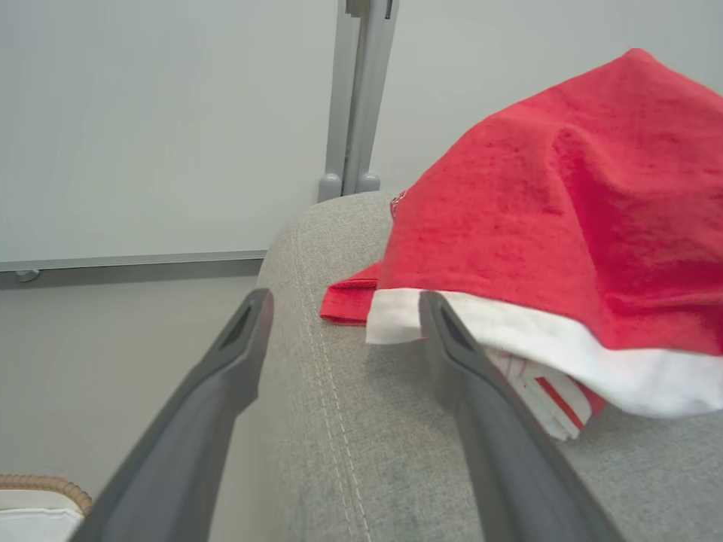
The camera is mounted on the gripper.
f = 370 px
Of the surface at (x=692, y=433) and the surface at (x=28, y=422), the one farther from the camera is the surface at (x=28, y=422).
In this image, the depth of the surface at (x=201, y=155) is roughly 54.8 cm.
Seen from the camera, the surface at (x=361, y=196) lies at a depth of 37.1 cm.
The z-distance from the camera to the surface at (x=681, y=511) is 16.3 cm.
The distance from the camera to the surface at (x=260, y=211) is 63.5 cm.
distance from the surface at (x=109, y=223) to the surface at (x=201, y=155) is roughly 19.9 cm
